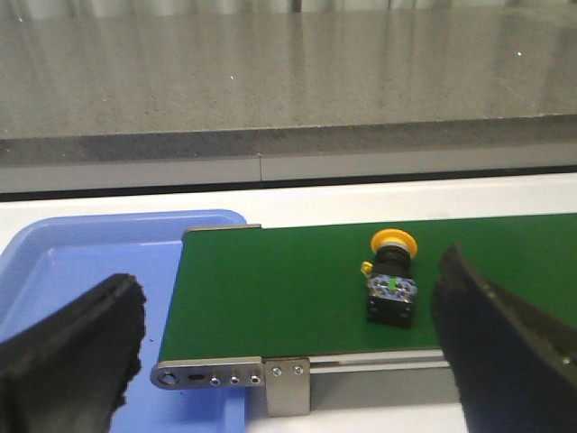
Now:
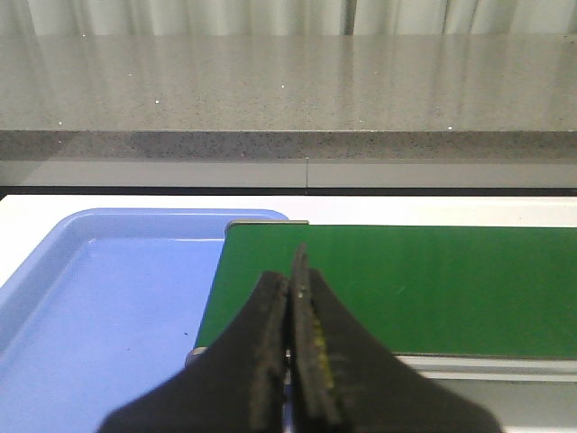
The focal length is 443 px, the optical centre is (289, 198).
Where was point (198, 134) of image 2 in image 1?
[150, 137]
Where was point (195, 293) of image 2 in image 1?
[157, 297]
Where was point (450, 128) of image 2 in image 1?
[391, 120]
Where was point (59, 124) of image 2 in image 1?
[5, 131]
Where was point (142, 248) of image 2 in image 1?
[102, 254]
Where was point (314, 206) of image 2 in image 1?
[268, 199]
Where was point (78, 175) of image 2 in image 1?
[30, 181]
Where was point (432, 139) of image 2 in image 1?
[375, 131]
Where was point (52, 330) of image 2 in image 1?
hidden
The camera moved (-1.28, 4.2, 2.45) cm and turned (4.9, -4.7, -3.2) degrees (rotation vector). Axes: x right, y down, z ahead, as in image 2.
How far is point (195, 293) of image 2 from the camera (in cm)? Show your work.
In image 1: (157, 297)
Lens distortion: small
With the camera's turn undone = (157, 297) rotated by (-4.9, 4.7, 3.2) degrees = (187, 328)
Shift in y = 328 − 293 = 35 px
Pixels from centre = 328 − 198 = 130 px
Depth = (focal length × move down − pixels from centre × move ahead) ÷ shift = (443 × 4.2 − 130 × 2.45) ÷ 35 = (1860.6 − 318.5) ÷ 35 = 1542.1 ÷ 35 = 44.1 cm
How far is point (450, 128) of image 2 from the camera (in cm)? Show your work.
In image 1: (391, 120)
Lens distortion: small
With the camera's turn undone = (391, 120) rotated by (-4.9, 4.7, 3.2) degrees = (432, 164)
Shift in y = 164 − 128 = 36 px
Pixels from centre = 164 − 198 = -34 px
Depth = (focal length × move down − pixels from centre × move ahead) ÷ shift = (443 × 4.2 − (-34) × 2.45) ÷ 36 = (1860.6 − (-83.3)) ÷ 36 = 1943.9 ÷ 36 = 54.0 cm
